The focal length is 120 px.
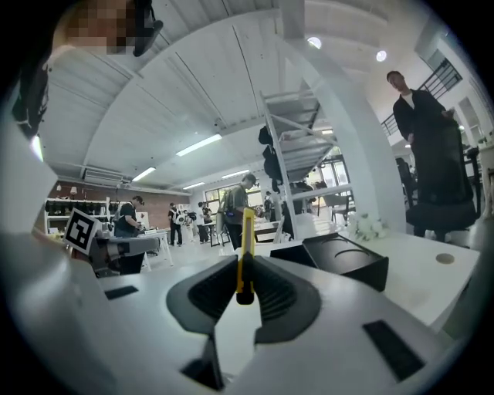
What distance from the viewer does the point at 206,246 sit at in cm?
346.5

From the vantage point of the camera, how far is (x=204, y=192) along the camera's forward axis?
15.284ft

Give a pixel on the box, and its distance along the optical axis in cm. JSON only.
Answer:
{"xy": [343, 261], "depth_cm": 20.7}

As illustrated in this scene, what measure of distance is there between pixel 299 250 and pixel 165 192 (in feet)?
18.551

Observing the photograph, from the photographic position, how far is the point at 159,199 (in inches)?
173.61

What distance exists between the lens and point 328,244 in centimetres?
31.8

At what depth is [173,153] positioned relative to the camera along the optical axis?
2869 mm

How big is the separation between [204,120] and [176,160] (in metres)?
1.853

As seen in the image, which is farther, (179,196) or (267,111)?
(179,196)

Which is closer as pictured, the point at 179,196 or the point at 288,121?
the point at 288,121

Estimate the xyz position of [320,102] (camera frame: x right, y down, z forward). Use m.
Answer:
(0.575, -0.771, 0.700)

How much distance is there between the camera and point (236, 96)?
1.706m

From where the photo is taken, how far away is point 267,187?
14.846 ft

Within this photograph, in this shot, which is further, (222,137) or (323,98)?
(222,137)

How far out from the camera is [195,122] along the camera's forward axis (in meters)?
2.116

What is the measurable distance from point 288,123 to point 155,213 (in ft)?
18.247

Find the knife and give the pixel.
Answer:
(245, 239)

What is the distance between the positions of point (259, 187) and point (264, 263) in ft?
15.069

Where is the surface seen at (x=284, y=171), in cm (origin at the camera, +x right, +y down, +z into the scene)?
(24.4, -18.1, 77.0)
